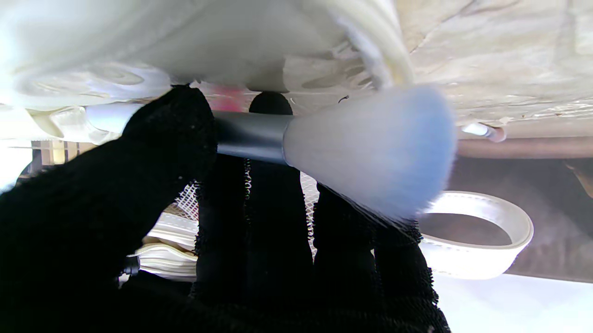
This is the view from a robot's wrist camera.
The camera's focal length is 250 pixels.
Input: Which is at a greater distance from the camera, the spot at (562,284) or the spot at (476,40)?
Output: the spot at (562,284)
Input: Could you work out the distance between the spot at (555,173) and the spot at (559,287), in mm?
Output: 174 mm
Input: Roughly how far is the spot at (562,284) from the spot at (476,40) in the actual scene, in mm?
Output: 505 mm
Input: Please report the distance between the lens and the spot at (531,185). Report lengths in mm.
Output: 398 mm
